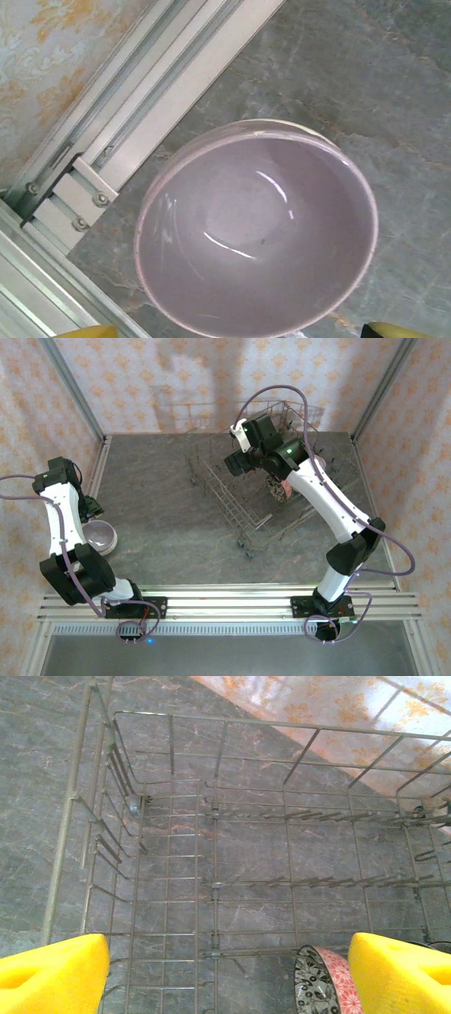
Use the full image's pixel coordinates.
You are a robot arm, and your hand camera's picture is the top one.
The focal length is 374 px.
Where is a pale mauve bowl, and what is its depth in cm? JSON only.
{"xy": [256, 229], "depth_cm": 23.9}
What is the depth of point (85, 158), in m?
0.29
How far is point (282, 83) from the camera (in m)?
0.24
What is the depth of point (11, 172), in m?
0.33
